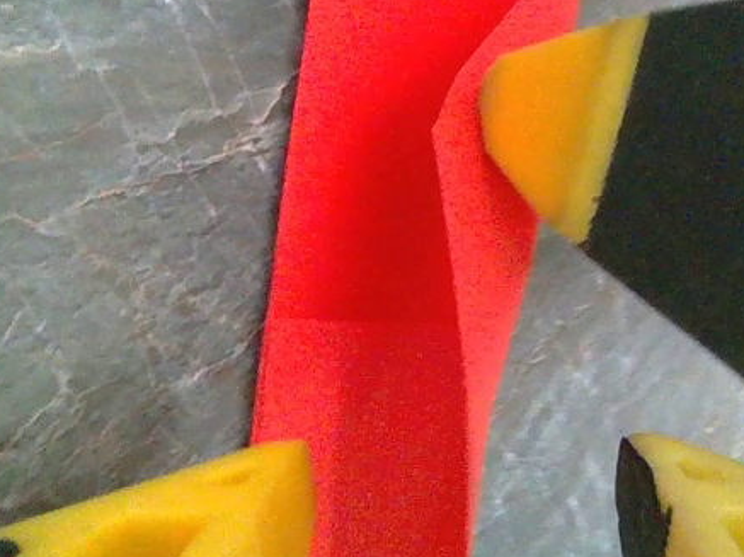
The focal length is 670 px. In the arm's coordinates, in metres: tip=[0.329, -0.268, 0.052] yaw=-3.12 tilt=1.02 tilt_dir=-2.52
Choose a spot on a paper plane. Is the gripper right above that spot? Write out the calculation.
Paper plane: at (375, 276)
Spot straight below the gripper: (309, 435)
Gap right in the image ≈ 0.015 m
Gap up in the image ≈ 0.027 m
Image right, in the arm's axes = (cos(yaw), sin(yaw)) = (cos(-3.12), sin(-3.12)) = (-1.000, -0.022)
Image up, in the arm's axes = (-sin(yaw), cos(yaw)) = (0.022, -1.000)
Move = gap right × image right + gap up × image up = 0.015 × (-1.000, -0.022) + 0.027 × (0.022, -1.000) = (-0.014, -0.027) m
Target = tip + move = (0.329, -0.268) + (-0.014, -0.027) = (0.315, -0.295) m
Distance to move = √((-0.014)² + (-0.027)²) = 0.030 m
Lined up (within 0.02 m)? 0.030 ≥ 0.02, so no
